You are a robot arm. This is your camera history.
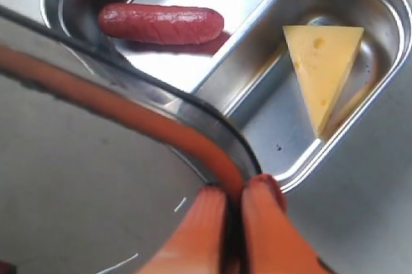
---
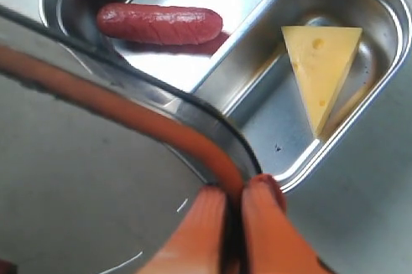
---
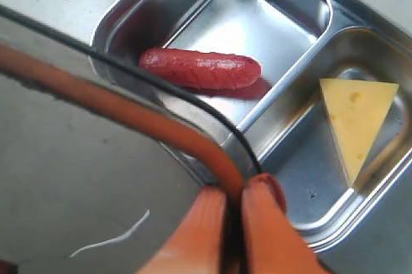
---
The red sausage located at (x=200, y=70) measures 28 mm across.
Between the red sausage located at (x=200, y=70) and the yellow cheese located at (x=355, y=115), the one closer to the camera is the yellow cheese.
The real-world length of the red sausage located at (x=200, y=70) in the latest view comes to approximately 94 mm.
